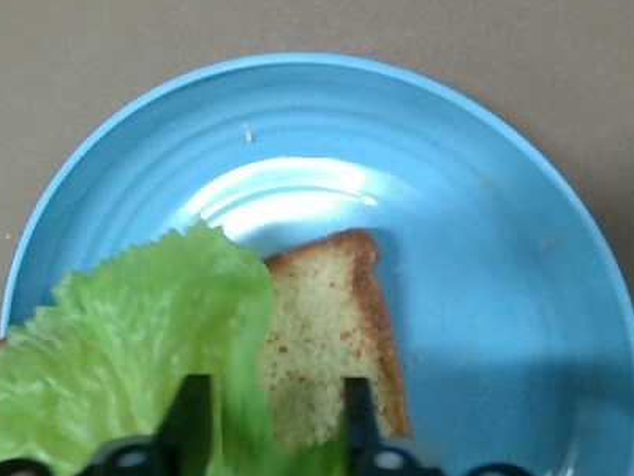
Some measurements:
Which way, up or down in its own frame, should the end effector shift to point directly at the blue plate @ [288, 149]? up
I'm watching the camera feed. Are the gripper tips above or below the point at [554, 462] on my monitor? above
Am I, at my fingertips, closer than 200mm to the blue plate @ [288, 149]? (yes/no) yes
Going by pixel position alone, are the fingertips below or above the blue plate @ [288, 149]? below
